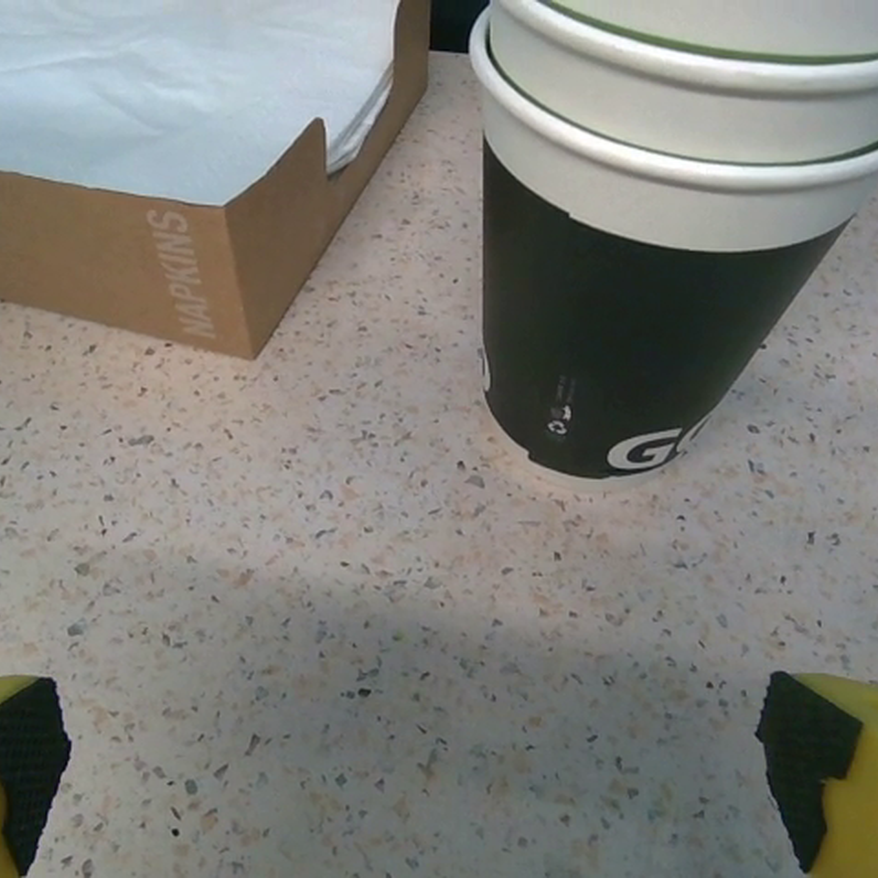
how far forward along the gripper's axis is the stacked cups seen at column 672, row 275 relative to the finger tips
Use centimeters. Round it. ~7 cm
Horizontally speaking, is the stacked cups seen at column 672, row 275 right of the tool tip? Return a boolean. true
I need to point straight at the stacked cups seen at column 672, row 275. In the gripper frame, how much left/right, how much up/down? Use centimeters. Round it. right by 5 cm and up by 4 cm
